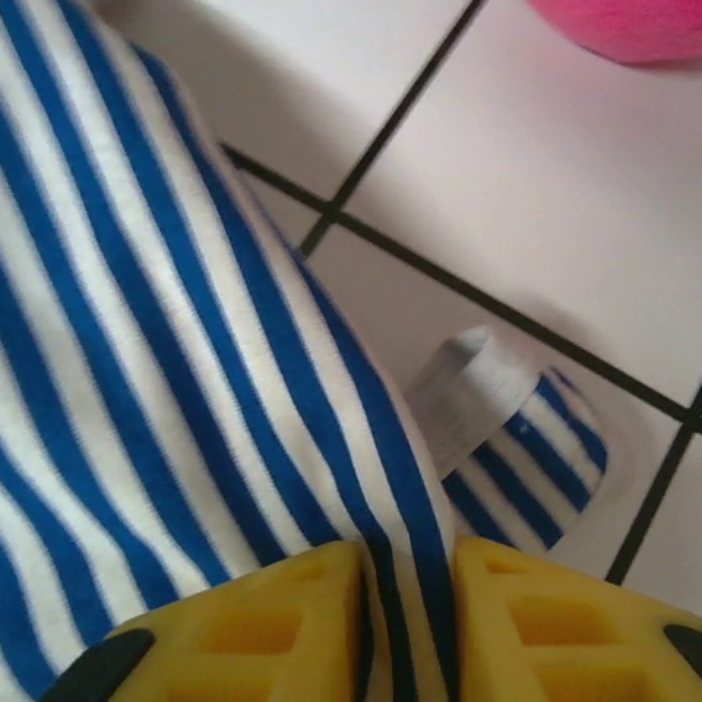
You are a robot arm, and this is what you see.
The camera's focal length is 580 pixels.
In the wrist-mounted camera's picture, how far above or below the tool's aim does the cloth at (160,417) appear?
Up: 1.4 cm
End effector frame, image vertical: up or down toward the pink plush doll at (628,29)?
Up
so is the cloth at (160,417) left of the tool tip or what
Yes
